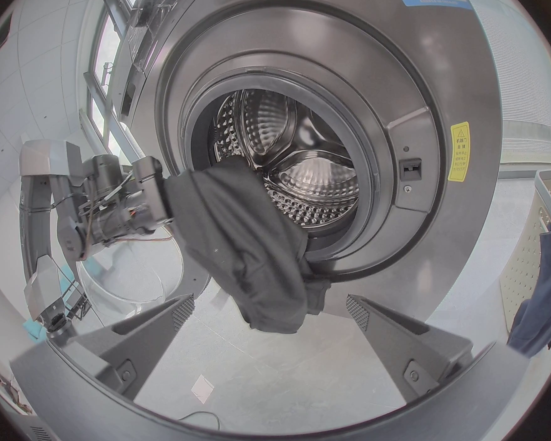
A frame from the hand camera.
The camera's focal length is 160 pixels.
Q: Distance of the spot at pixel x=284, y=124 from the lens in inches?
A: 16.5 inches
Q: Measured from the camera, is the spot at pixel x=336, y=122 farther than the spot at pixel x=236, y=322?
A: no
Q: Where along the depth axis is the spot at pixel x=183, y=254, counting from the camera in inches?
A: 14.3 inches
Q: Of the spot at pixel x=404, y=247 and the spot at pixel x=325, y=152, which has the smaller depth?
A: the spot at pixel x=404, y=247
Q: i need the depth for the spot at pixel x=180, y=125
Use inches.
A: 8.6 inches
